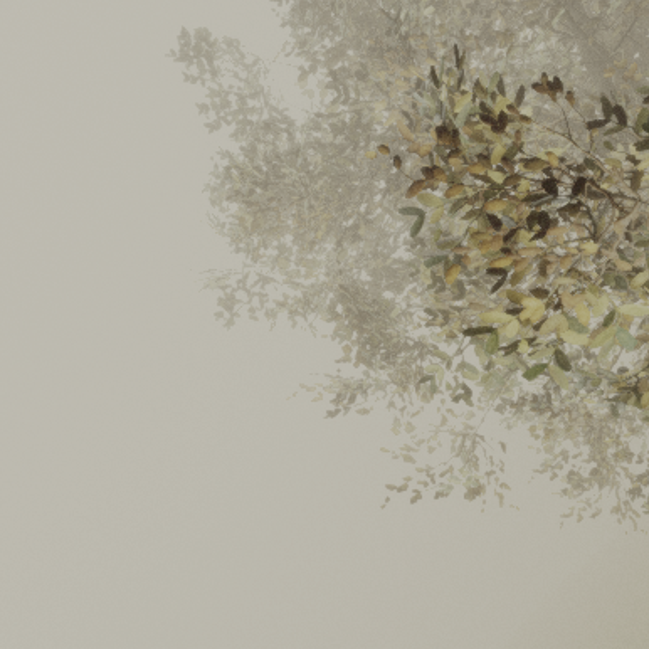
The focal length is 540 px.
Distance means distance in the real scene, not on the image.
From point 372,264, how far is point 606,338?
5753mm

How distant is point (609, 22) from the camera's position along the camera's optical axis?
8.18 m

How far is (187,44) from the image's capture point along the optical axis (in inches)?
289

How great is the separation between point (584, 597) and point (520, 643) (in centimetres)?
947

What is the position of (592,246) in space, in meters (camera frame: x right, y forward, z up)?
(1.33, 2.67, 0.38)

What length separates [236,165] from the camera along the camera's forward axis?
5.88 m

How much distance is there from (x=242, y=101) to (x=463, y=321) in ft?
17.6

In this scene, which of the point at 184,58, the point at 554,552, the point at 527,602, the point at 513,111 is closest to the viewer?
the point at 513,111

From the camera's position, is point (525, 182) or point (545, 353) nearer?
point (545, 353)

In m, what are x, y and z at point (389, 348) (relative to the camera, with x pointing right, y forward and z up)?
(0.84, 6.91, -0.32)

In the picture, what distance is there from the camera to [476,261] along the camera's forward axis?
4.81 m

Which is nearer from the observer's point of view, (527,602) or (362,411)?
(362,411)

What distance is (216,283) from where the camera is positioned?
8.54m

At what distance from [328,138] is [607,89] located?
4666 millimetres

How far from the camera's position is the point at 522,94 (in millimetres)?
3688

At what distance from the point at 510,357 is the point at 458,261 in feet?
4.81

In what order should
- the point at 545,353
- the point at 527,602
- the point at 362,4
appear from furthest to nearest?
the point at 527,602, the point at 362,4, the point at 545,353

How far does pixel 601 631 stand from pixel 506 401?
25.2 metres

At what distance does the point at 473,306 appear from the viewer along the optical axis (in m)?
3.70

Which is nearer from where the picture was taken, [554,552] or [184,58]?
[184,58]
